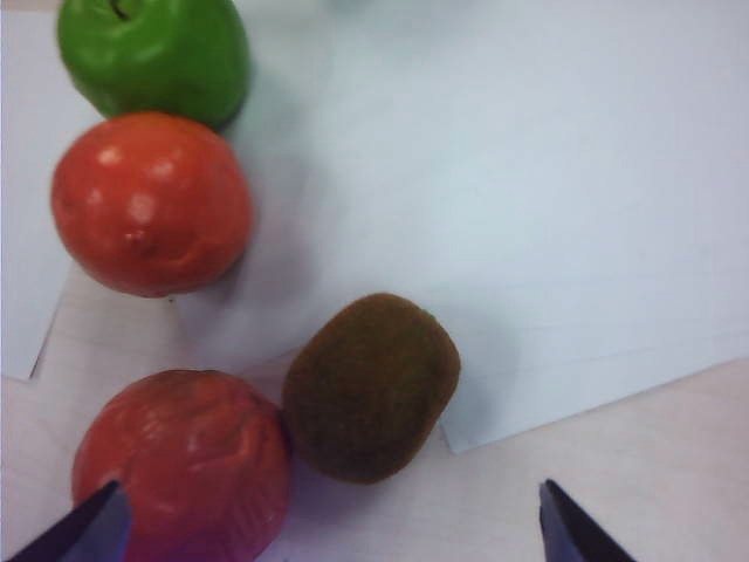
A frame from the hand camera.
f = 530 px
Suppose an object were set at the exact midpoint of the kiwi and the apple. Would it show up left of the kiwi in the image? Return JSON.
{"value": "yes"}

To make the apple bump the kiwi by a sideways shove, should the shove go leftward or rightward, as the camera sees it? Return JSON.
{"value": "rightward"}

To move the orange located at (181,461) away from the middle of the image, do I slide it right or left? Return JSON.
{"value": "left"}

